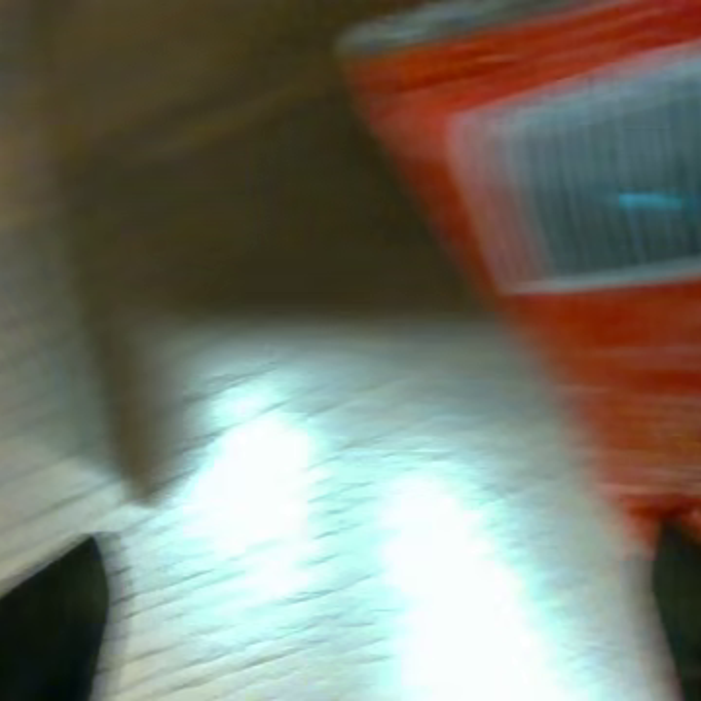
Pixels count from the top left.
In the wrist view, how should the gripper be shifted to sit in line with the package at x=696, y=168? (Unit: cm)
4.7 to the right, then 5.7 up
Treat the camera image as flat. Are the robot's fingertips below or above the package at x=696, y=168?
Below.
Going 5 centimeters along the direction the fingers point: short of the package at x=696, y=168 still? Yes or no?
No.
